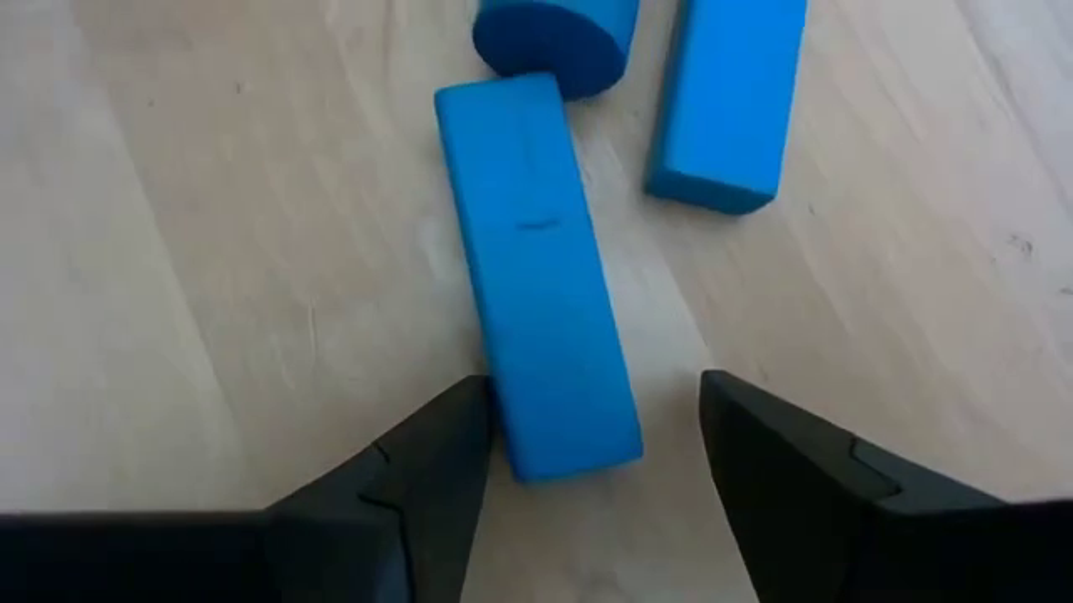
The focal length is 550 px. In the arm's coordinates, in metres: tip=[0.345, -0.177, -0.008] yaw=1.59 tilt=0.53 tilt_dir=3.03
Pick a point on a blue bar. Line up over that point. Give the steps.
Blue bar: pixel (537, 267)
Going straight down, the gripper lands at: (594, 395)
Gap right in the picture ~ -0.013 m
Gap up in the picture ~ 0.022 m
Picture right, in the arm's axes = (cos(yaw), sin(yaw)) = (cos(1.59), sin(1.59)) = (-0.019, 1.000)
Picture up, in the arm's axes = (-sin(yaw), cos(yaw)) = (-1.000, -0.019)
Move = gap right * picture right + gap up * picture up = -0.013 * (-0.019, 1.000) + 0.022 * (-1.000, -0.019) = (-0.022, -0.013) m
Goal = tip + move = (0.345, -0.177) + (-0.022, -0.013) = (0.323, -0.190) m
Distance to move = sqrt((-0.022)**2 + (-0.013)**2) = 0.026 m
Already lined up (within 0.02 m)? 0.026 >= 0.02, so no
